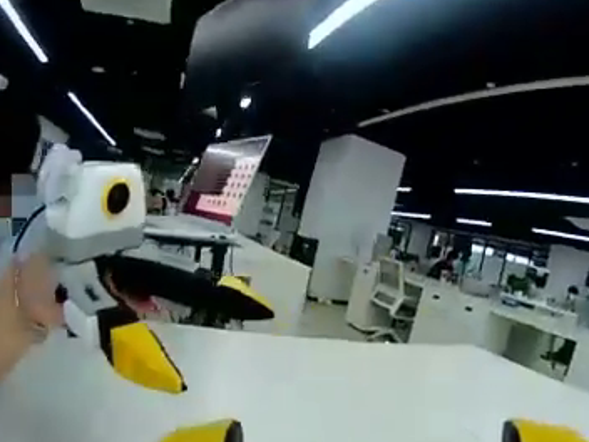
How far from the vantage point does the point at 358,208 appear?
4.89 meters

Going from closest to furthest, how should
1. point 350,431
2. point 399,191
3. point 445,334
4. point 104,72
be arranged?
point 350,431, point 445,334, point 104,72, point 399,191

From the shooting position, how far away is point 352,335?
3.48 metres

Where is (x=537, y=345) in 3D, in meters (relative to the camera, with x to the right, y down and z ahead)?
(2.039, 1.028, 2.323)

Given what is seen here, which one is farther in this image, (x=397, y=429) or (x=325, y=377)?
(x=325, y=377)

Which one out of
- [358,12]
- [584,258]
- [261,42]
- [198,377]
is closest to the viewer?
[198,377]

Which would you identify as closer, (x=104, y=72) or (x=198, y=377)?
(x=198, y=377)

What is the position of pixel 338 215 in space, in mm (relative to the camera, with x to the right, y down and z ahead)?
(615, -83, 4899)

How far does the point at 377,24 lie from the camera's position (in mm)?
2507

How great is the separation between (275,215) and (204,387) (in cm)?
471.9

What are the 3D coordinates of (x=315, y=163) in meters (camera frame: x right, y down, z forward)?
(0.292, -0.864, 5.233)

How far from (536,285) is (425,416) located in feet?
13.89

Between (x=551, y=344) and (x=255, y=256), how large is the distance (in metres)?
2.57

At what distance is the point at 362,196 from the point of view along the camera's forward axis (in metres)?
4.90

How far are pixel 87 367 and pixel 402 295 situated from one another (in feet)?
10.66

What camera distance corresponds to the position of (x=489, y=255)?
401.4 centimetres

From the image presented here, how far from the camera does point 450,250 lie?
4.12 meters

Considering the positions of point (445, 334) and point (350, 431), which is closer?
point (350, 431)

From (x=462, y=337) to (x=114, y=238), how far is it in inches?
106.82

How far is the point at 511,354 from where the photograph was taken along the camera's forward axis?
2.34 metres

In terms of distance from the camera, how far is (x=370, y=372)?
1.991 feet

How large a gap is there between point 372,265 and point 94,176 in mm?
3777

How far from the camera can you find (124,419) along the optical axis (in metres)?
0.30
